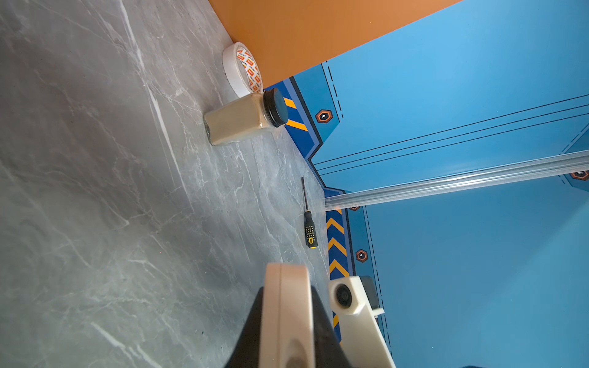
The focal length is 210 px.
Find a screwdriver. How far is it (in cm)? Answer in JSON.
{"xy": [309, 225], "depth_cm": 56.2}
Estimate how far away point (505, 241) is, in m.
0.641
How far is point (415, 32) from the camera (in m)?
0.380
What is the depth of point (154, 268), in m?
0.187
